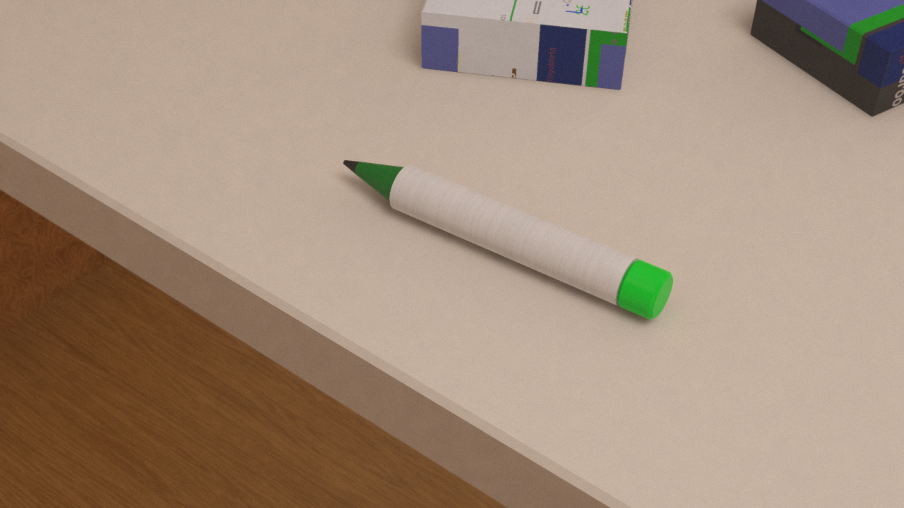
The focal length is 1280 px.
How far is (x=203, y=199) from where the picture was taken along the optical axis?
414mm

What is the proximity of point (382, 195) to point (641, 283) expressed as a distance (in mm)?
92

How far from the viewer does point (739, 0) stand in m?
0.511

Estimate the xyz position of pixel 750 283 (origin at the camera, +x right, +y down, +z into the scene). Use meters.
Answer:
(0.090, 0.009, 0.388)

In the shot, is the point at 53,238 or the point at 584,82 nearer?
the point at 584,82

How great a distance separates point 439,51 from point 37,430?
0.873 meters

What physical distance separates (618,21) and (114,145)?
0.180 m

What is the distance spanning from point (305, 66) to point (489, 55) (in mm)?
68

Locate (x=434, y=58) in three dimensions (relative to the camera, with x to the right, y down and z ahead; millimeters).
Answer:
(-6, -71, 467)

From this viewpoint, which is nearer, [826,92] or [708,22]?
[826,92]

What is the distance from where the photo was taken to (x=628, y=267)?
0.371 metres

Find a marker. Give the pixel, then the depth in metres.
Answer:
[521,237], 0.383 metres

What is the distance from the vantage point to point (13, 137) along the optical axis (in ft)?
1.436

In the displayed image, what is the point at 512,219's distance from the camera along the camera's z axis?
15.19 inches

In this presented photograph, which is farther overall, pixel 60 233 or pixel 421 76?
pixel 60 233

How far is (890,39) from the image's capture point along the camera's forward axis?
43.9 cm

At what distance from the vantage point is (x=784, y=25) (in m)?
0.472

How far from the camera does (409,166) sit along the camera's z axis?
0.405 metres
